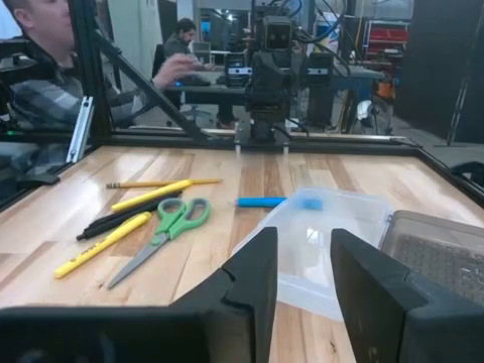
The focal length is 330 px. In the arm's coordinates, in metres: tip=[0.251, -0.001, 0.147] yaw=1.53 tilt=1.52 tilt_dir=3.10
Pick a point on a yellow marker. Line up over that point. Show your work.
Yellow marker: at (142, 218)
Spot straight below the gripper: below the picture
Offset right in the picture ~ -0.168 m
Offset up in the picture ~ 0.278 m
Picture right, in the arm's axes = (cos(yaw), sin(yaw)) = (cos(1.53), sin(1.53)) = (0.041, 0.999)
Picture up, in the arm's axes = (-sin(yaw), cos(yaw)) = (-0.999, 0.041)
Move = offset right * picture right + offset up * picture up = -0.168 * (0.041, 0.999) + 0.278 * (-0.999, 0.041) = (-0.285, -0.156) m
New position = tip + move = (0.251, -0.001) + (-0.285, -0.156) = (-0.034, -0.157) m
Length of the move = sqrt((-0.285)**2 + (-0.156)**2) = 0.325 m
Already lined up (within 0.02 m)? 0.325 >= 0.02, so no
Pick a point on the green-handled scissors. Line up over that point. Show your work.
Green-handled scissors: at (179, 221)
Spot straight below the gripper: below the picture
Offset right in the picture ~ -0.121 m
Offset up in the picture ~ 0.282 m
Picture right, in the arm's axes = (cos(yaw), sin(yaw)) = (cos(1.53), sin(1.53)) = (0.041, 0.999)
Picture up, in the arm's axes = (-sin(yaw), cos(yaw)) = (-0.999, 0.041)
Move = offset right * picture right + offset up * picture up = -0.121 * (0.041, 0.999) + 0.282 * (-0.999, 0.041) = (-0.287, -0.109) m
New position = tip + move = (0.251, -0.001) + (-0.287, -0.109) = (-0.036, -0.110) m
Length of the move = sqrt((-0.287)**2 + (-0.109)**2) = 0.307 m
Already lined up (within 0.02 m)? 0.307 >= 0.02, so no
